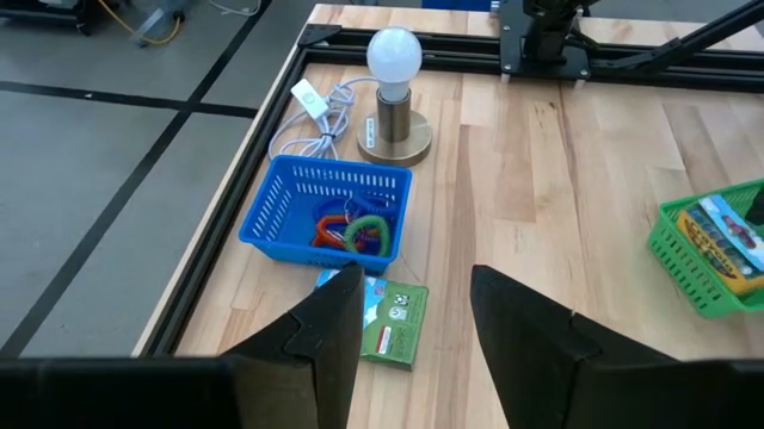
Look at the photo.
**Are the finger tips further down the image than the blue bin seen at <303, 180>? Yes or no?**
yes

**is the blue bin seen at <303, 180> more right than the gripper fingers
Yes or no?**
no

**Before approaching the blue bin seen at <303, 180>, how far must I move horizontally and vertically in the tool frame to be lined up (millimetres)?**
105mm to the left and 55mm down

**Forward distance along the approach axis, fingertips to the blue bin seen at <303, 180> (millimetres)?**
334mm

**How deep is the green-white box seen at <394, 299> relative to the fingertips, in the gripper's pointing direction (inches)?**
8.4in

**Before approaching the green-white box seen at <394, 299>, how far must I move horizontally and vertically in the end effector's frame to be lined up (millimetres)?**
2mm to the left and 137mm down

